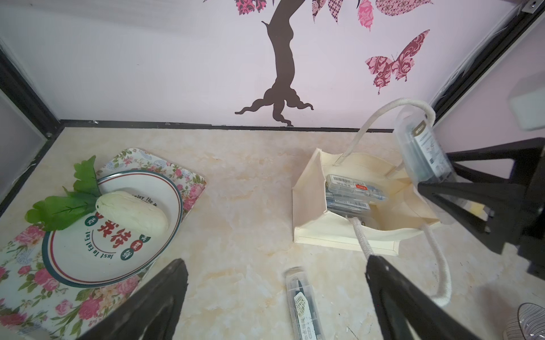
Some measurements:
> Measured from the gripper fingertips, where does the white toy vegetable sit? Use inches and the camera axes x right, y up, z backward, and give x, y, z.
(-9.3, -1.0, -8.7)
